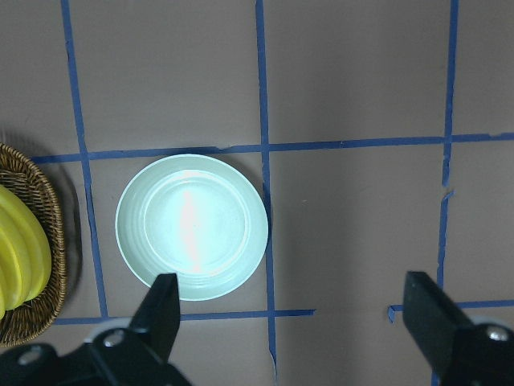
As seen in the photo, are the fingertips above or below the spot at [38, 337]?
above
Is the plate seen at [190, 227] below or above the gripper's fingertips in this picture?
above
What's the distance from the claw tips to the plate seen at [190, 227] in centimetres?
36.5
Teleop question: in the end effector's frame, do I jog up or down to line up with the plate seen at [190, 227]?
down
